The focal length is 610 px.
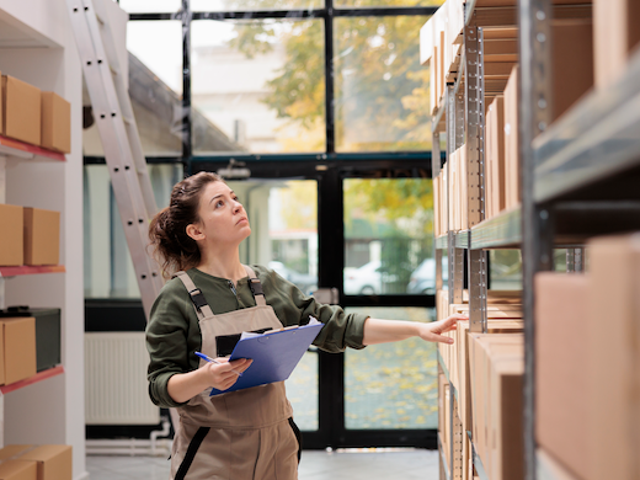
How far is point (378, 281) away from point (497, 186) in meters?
3.36

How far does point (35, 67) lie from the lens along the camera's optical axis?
11.4ft

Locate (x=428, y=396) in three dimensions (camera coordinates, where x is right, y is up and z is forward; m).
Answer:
(0.81, -1.17, 4.56)

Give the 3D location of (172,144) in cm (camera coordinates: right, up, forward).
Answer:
(-111, 72, 461)

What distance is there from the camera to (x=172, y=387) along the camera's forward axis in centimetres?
170

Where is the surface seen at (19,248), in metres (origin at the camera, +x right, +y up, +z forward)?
(-1.35, -0.04, 2.74)

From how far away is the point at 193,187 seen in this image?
208 cm

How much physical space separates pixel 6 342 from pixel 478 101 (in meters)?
2.18

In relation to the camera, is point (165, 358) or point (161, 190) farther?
point (161, 190)

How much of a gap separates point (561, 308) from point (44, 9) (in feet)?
11.0

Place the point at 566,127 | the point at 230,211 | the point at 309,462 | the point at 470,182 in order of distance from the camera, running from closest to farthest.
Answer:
1. the point at 566,127
2. the point at 470,182
3. the point at 230,211
4. the point at 309,462

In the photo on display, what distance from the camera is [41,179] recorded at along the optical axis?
3.46 meters

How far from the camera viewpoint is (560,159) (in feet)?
2.36

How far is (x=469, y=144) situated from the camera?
1653mm

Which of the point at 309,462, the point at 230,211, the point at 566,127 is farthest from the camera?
the point at 309,462

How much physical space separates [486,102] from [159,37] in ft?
10.0

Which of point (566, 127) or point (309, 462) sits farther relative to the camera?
point (309, 462)

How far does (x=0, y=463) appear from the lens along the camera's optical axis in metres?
2.66

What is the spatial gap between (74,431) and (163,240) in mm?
2024

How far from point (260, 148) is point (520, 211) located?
3.83m

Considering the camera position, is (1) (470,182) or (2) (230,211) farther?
(2) (230,211)

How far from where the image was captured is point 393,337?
2.10m

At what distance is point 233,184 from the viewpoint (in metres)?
4.64
